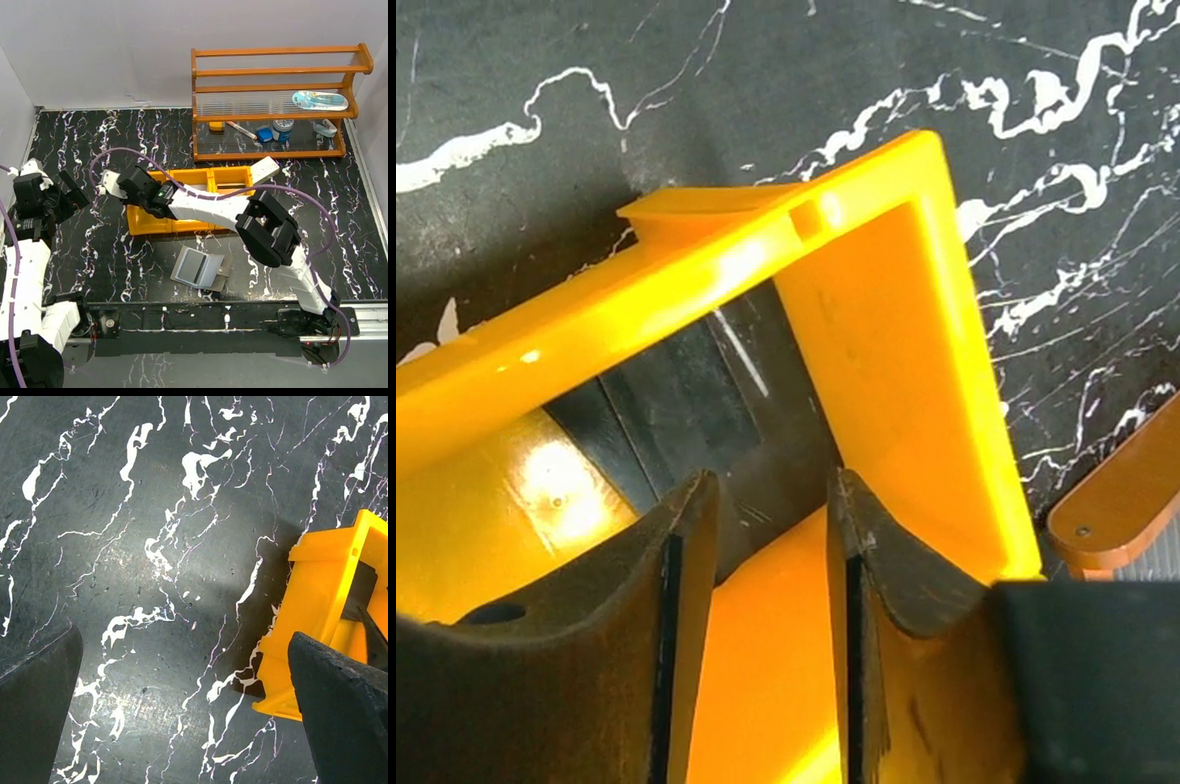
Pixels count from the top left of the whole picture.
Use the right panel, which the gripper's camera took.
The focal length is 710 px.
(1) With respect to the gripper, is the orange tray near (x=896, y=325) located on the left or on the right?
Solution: right
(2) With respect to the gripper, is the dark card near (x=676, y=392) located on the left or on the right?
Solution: left
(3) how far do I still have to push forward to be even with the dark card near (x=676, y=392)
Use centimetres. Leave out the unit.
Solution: 4.6
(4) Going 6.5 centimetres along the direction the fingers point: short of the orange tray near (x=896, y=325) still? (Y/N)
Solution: N
